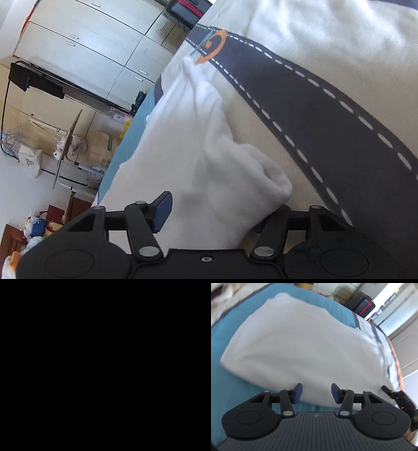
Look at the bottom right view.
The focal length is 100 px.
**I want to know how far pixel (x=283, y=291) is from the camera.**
Approximately 37.4 cm.

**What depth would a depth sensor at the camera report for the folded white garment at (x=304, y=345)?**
Approximately 23.9 cm.

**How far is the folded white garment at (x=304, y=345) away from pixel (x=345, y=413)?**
Approximately 20.2 cm.

